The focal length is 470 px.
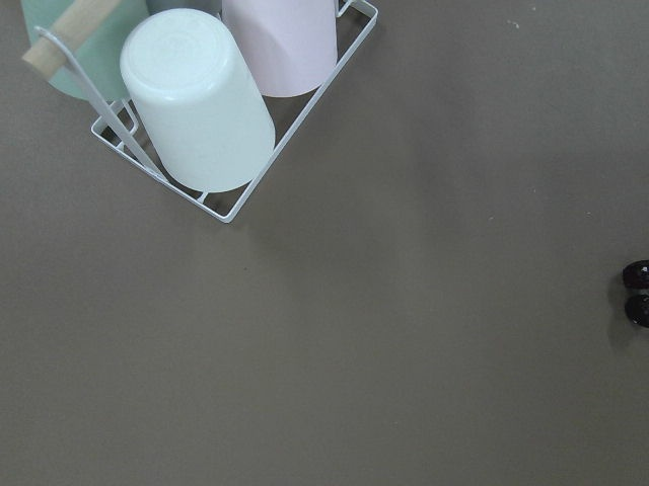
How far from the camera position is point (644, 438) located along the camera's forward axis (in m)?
0.36

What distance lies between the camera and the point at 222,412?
34.5cm

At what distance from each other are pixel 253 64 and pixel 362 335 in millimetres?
208

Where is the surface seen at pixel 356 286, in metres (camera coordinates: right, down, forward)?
(0.025, 0.032, 0.370)

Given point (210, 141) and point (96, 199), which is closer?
point (210, 141)

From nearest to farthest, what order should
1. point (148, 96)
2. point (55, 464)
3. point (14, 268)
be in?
point (148, 96), point (55, 464), point (14, 268)

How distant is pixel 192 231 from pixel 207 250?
0.78 inches

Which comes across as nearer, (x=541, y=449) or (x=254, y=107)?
(x=254, y=107)

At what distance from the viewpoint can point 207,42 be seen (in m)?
0.23

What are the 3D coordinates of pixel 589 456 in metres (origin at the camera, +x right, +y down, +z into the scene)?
(0.199, 0.159, 0.353)

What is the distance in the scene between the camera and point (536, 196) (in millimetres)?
394

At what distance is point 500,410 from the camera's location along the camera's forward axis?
0.36 meters

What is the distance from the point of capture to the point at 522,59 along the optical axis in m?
0.42

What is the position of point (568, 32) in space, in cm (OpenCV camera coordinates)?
(22.2, -19.4, 42.8)

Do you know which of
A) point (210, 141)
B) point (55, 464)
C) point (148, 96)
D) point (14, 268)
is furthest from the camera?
point (14, 268)

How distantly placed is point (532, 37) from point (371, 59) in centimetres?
15.0

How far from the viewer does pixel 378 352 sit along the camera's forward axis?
360mm

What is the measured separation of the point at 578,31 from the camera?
0.43m

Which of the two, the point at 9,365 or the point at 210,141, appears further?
the point at 9,365

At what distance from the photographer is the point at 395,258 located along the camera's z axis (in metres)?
0.38

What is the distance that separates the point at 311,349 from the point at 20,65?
337mm

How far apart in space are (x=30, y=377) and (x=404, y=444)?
27.7cm

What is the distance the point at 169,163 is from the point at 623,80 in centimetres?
39.9
